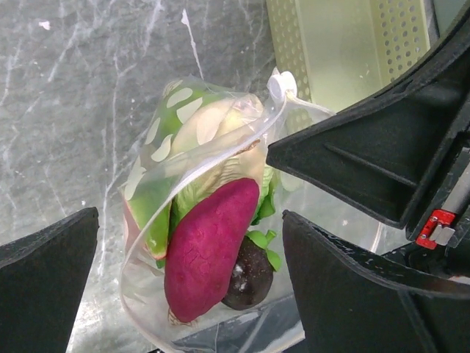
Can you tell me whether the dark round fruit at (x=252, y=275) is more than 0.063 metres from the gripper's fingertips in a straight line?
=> Yes
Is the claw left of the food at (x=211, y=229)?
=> Yes
